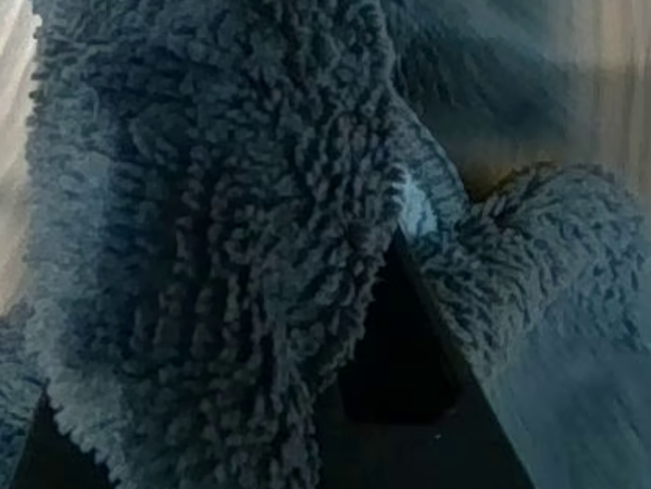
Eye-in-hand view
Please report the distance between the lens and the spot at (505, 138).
199 millimetres

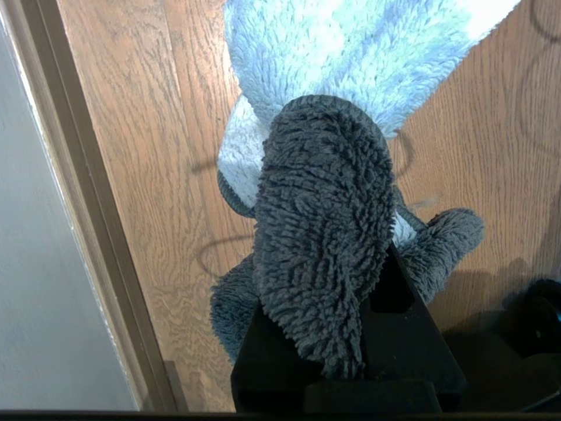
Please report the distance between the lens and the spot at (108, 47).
463 millimetres

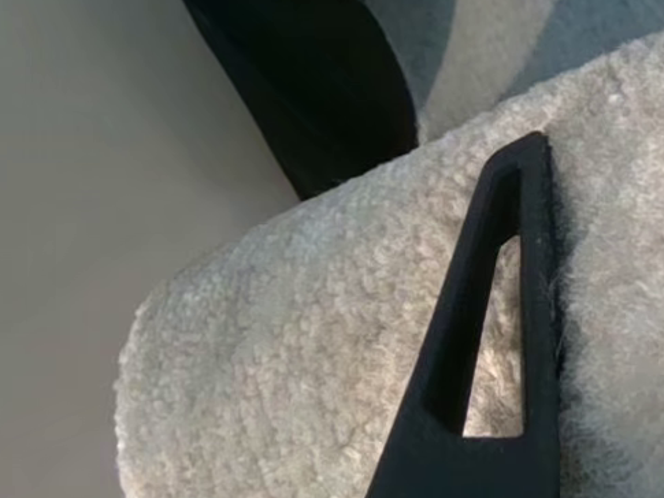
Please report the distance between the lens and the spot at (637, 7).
337 millimetres

